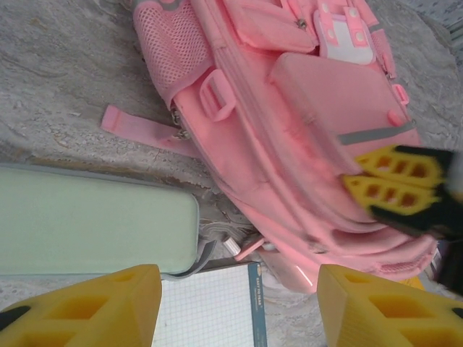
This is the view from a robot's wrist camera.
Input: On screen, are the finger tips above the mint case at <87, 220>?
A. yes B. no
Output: B. no
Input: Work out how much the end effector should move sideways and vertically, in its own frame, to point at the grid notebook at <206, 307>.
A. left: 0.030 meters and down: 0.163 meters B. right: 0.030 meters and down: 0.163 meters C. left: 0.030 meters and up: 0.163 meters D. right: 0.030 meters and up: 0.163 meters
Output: A. left: 0.030 meters and down: 0.163 meters
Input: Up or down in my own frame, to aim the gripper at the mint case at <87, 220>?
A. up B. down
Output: B. down
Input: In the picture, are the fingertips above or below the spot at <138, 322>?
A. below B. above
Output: B. above
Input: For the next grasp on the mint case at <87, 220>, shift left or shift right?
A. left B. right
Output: A. left
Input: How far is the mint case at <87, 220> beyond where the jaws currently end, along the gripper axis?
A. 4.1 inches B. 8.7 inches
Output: A. 4.1 inches
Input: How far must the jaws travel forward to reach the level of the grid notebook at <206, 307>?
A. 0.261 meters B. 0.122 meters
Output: B. 0.122 meters
